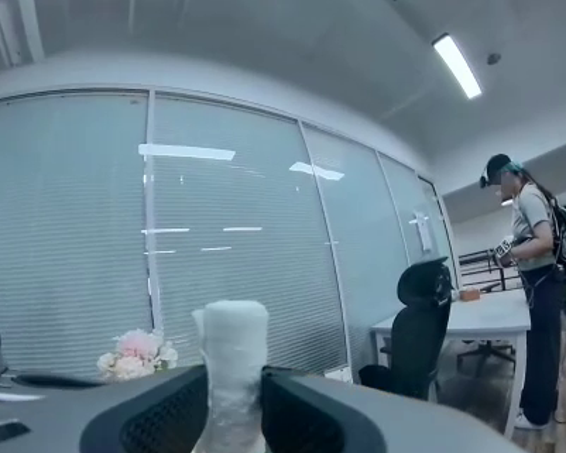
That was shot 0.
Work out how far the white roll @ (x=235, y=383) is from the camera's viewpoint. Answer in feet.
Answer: 0.3ft
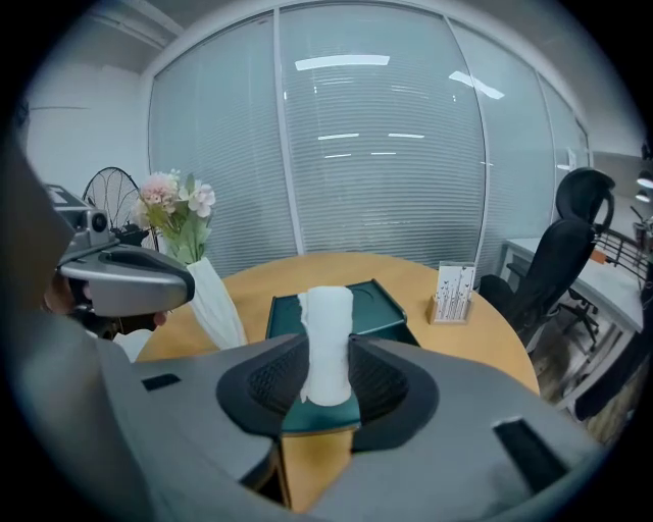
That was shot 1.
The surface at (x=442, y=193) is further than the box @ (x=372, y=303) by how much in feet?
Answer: 1.2ft
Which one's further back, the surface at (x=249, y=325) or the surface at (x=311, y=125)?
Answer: The surface at (x=311, y=125)
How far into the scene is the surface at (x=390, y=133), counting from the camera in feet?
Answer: 2.0ft
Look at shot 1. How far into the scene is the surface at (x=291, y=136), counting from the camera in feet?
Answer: 2.1ft
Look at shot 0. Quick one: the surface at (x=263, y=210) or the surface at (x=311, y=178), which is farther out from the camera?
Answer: The surface at (x=311, y=178)
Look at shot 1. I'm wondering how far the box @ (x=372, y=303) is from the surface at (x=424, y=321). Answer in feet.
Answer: 0.5ft
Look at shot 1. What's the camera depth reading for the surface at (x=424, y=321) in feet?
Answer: 1.1ft
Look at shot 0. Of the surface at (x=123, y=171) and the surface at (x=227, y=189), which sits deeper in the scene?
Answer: The surface at (x=227, y=189)
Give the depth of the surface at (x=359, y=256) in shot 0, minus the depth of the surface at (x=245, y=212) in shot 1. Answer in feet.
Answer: 3.0ft
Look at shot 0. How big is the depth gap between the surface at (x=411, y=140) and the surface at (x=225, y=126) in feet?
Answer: 8.0ft
